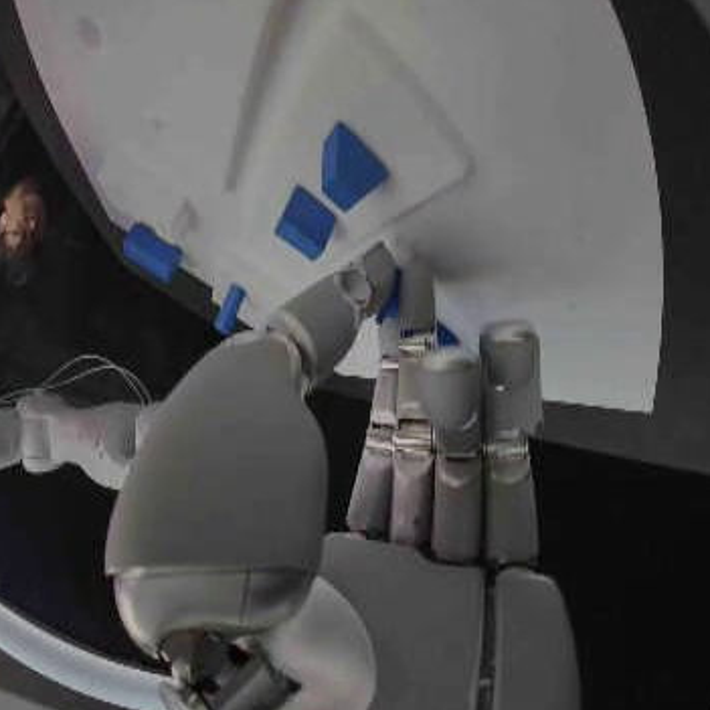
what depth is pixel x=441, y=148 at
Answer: 7.0 centimeters, roughly.
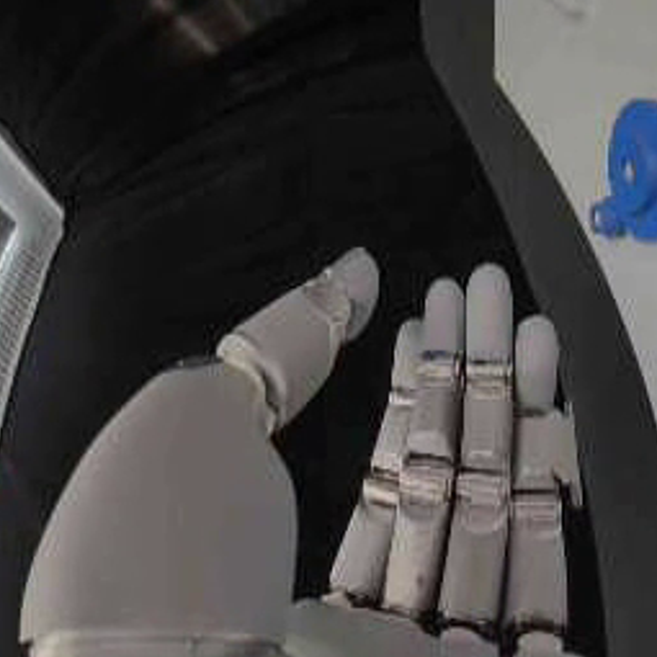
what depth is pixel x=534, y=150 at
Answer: 28.2 centimeters, roughly.
